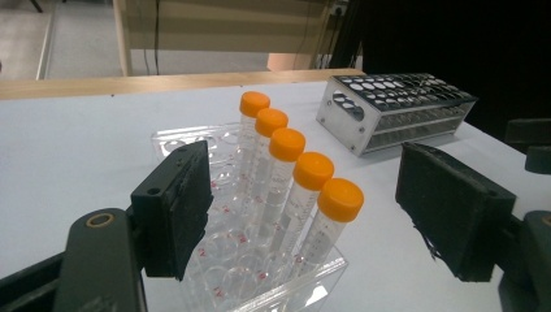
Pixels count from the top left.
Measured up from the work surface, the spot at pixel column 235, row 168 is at 3 inches.
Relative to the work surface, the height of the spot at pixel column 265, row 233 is 3 inches.
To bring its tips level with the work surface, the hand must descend 6 inches.
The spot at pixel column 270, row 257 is 3 inches above the work surface.
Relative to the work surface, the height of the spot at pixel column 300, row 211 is 4 inches.
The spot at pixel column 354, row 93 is 3 inches above the work surface.
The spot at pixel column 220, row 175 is 3 inches above the work surface.
